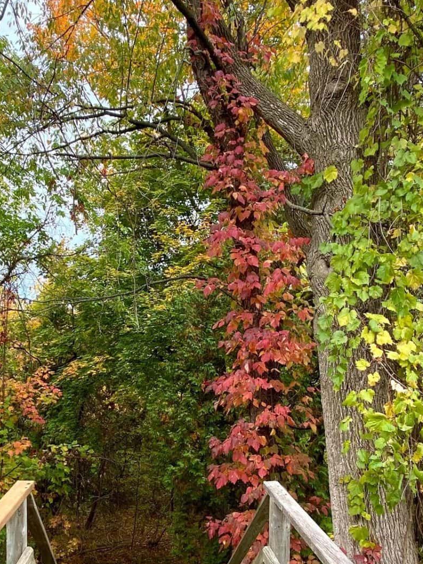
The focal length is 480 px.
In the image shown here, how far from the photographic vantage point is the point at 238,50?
4360mm

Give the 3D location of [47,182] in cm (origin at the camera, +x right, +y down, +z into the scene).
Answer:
(-185, -109, 532)

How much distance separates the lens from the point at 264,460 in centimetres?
395

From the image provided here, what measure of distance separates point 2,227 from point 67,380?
2.89m

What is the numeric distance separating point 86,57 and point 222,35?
152 cm

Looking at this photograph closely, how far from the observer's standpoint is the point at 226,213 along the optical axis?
13.4 feet

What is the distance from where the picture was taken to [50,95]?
14.9ft

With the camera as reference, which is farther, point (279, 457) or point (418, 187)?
point (279, 457)

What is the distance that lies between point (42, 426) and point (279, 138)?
16.7 ft

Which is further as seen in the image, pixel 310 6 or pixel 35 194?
pixel 35 194

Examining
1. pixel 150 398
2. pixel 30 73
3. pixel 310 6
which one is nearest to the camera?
pixel 310 6

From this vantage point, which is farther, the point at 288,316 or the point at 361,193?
the point at 288,316

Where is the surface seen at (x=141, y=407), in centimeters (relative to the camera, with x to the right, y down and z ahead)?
(-130, 233, 854)

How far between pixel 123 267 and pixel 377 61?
4.42 metres

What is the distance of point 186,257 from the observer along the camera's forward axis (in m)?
6.81

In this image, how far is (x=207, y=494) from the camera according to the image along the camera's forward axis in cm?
622

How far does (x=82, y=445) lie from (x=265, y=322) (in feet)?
16.9

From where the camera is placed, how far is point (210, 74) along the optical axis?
4.36 metres

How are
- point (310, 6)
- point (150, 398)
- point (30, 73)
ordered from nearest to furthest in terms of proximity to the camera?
point (310, 6) < point (30, 73) < point (150, 398)

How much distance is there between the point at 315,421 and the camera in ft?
15.4

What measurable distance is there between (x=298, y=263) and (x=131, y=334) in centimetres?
356

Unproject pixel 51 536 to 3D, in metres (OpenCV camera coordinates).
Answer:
(-3.04, 4.89, 8.36)

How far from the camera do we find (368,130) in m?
3.25
